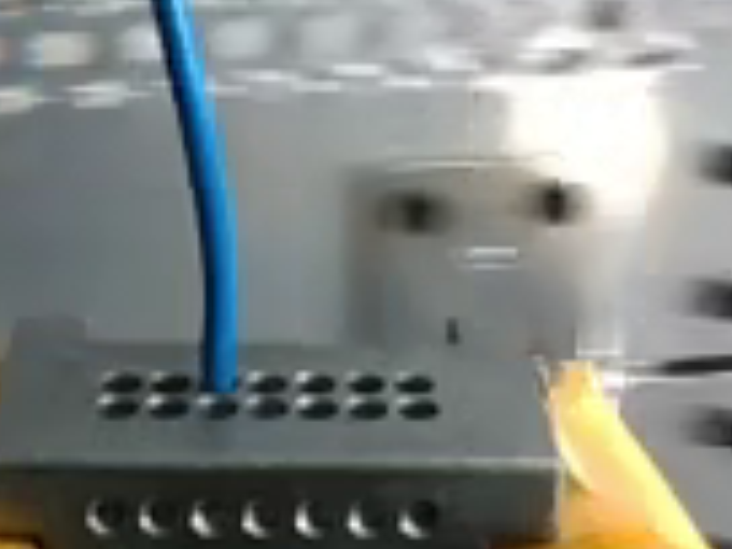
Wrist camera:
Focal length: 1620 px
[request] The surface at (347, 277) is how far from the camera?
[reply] about 35.5 centimeters
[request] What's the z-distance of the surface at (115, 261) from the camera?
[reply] about 34.6 centimeters
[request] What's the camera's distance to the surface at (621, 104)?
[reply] about 36.1 centimeters
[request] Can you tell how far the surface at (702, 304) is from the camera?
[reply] about 37.0 centimeters
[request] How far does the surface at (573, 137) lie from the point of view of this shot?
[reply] about 36.0 centimeters
